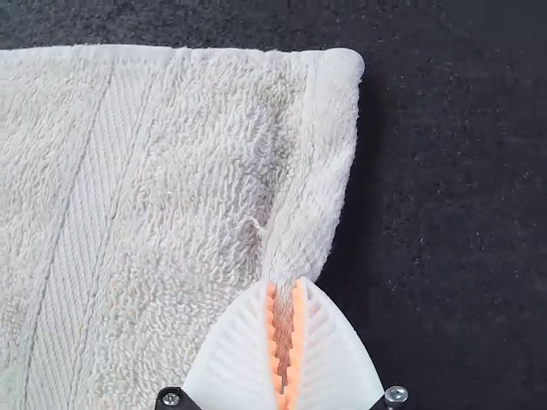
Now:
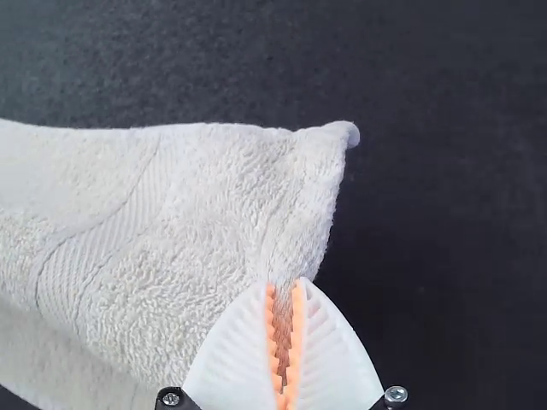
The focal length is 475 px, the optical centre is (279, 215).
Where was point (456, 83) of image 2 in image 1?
[446, 166]
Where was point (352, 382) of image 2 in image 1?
on the gripper
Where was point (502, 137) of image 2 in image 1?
[520, 265]
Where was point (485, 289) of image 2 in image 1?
out of view
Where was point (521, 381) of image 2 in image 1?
out of view
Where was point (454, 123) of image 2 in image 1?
[442, 247]
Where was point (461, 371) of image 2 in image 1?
out of view
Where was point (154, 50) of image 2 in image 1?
out of view
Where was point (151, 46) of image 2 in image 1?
out of view
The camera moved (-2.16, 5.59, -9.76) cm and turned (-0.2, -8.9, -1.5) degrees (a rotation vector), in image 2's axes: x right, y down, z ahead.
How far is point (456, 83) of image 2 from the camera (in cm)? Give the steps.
In image 1: (446, 166)
Lens distortion: too large to triangulate
Depth: about 22.4 cm
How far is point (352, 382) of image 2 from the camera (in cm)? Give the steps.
In image 1: it moves with the camera, so can't triangulate
Depth: about 10.6 cm
